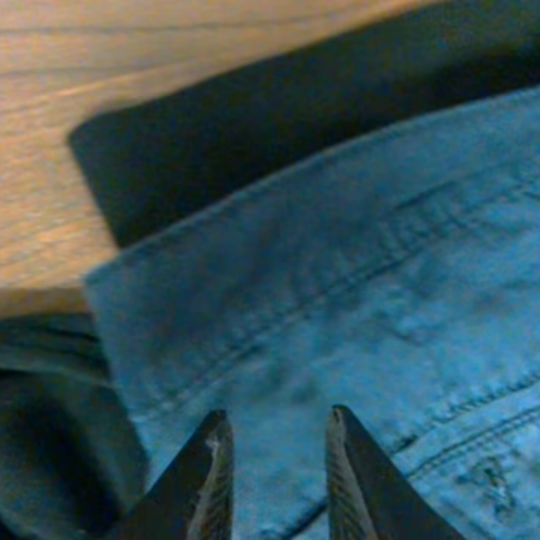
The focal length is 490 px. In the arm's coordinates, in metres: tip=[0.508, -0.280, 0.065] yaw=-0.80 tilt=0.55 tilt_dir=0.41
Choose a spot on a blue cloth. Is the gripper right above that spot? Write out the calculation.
Blue cloth: at (479, 279)
Spot straight below the gripper: (241, 400)
Gap right in the picture: about 0.075 m
Gap up in the picture: about 0.037 m
Picture right, in the arm's axes = (cos(yaw), sin(yaw)) = (cos(-0.80), sin(-0.80)) = (0.697, -0.717)
Picture up, in the arm's axes = (-sin(yaw), cos(yaw)) = (0.717, 0.697)
Move = gap right * picture right + gap up * picture up = 0.075 * (0.697, -0.717) + 0.037 * (0.717, 0.697) = (0.079, -0.028) m
Goal = tip + move = (0.508, -0.280) + (0.079, -0.028) = (0.587, -0.308) m
Distance to move = sqrt(0.079^2 + (-0.028)^2) = 0.084 m
Lined up (within 0.02 m)? 0.084 >= 0.02, so no
